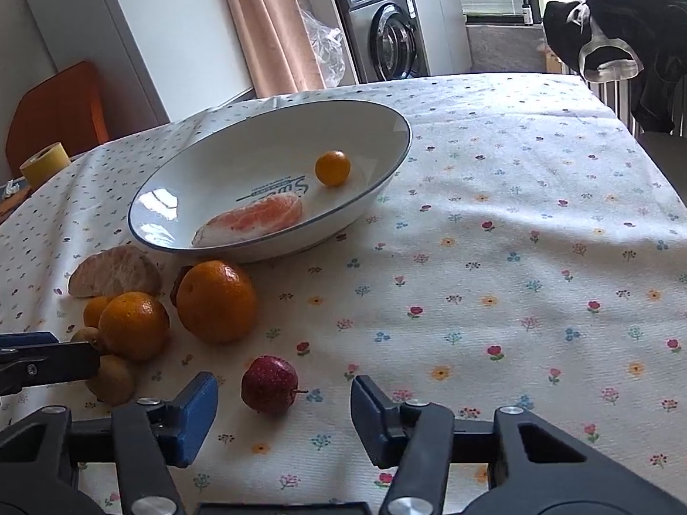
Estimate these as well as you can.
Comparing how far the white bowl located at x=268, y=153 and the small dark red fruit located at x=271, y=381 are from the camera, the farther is the white bowl.
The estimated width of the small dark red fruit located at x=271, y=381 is 23 mm.
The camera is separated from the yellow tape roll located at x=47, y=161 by 592 mm.
